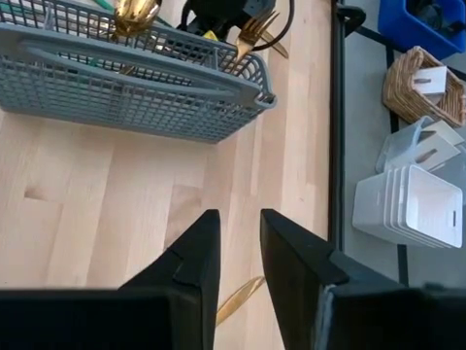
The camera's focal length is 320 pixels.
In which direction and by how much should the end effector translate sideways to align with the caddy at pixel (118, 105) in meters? Left by 0.119m.
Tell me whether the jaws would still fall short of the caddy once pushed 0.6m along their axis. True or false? False.
